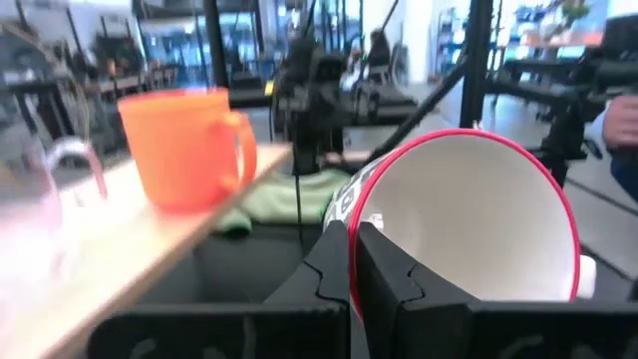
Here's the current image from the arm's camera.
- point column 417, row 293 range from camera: 6.1 cm
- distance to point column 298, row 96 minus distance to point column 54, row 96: -383.2 cm
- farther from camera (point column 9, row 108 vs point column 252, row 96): point column 9, row 108
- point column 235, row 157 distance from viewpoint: 26.8 cm
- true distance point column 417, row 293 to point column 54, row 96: 578.0 cm
